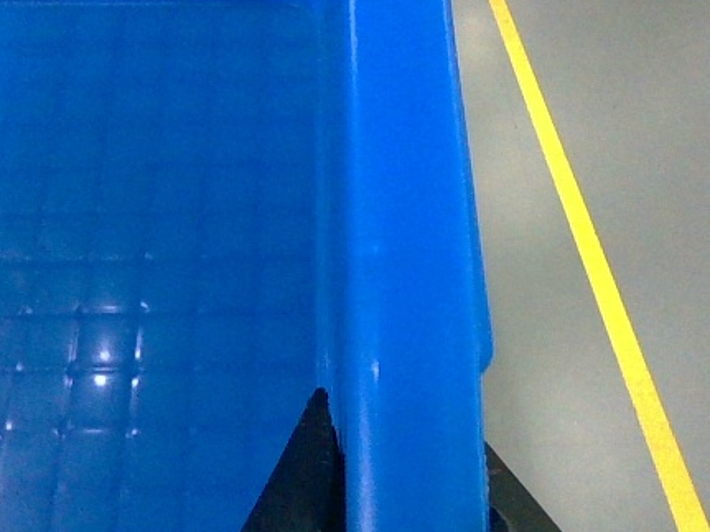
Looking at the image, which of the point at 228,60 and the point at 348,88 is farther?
the point at 228,60

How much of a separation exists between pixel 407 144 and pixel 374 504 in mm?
44

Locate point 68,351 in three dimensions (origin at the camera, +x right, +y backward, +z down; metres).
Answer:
(-0.105, -0.238, 0.032)

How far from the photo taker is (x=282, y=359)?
24.1 cm

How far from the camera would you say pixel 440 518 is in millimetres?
71

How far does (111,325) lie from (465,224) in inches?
7.61

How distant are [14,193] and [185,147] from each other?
0.071m

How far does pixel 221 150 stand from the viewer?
0.886 ft

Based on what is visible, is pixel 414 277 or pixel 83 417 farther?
pixel 83 417

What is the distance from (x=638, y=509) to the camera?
101.5 cm

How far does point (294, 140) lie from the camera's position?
273 millimetres

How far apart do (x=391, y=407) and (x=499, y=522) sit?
0.054ft

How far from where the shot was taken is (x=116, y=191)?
262 mm

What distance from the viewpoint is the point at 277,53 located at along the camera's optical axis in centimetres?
28.5

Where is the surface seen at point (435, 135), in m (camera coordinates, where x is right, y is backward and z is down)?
(0.010, -0.086, -0.017)

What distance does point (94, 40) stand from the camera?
282 mm

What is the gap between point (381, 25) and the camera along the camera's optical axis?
3.54 inches

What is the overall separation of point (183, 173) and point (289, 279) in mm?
63

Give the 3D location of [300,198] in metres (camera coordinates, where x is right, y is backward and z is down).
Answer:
(-0.022, -0.264, -0.027)

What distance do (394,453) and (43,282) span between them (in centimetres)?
21.4

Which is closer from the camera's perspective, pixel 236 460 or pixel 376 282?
pixel 376 282
